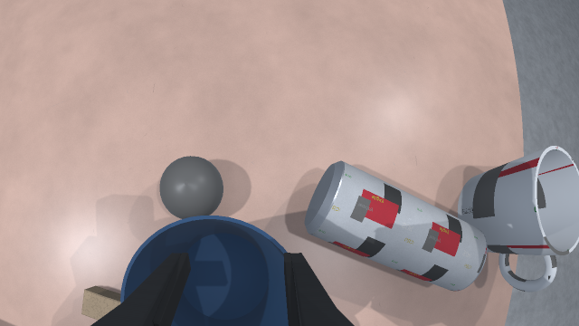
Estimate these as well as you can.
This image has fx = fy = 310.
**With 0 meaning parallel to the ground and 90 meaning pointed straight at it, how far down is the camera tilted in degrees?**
about 74 deg

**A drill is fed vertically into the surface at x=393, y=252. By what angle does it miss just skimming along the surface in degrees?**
about 45 deg

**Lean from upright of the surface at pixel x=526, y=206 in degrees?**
about 1 deg

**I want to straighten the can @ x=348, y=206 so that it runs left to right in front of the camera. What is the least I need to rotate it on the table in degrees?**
about 23 deg

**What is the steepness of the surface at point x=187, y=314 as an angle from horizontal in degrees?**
about 84 deg

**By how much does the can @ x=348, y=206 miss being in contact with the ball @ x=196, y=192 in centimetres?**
about 5.8 centimetres

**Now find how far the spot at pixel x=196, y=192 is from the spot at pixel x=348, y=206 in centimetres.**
about 9.0 centimetres

